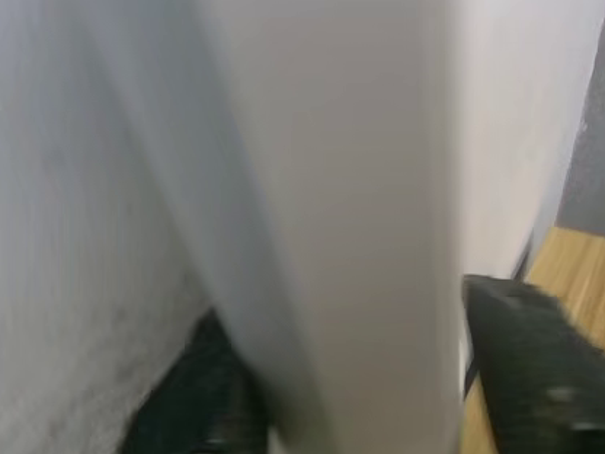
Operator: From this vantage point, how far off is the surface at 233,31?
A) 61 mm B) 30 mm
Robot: A
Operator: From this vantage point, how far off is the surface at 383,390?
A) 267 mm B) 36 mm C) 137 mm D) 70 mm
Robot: D
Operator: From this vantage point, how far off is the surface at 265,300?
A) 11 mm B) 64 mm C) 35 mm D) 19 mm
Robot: B
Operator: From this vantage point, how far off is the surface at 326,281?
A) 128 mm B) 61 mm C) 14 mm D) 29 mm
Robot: B
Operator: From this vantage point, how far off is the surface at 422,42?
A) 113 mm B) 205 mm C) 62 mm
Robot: C
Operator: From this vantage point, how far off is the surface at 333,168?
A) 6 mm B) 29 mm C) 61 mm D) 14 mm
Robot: C
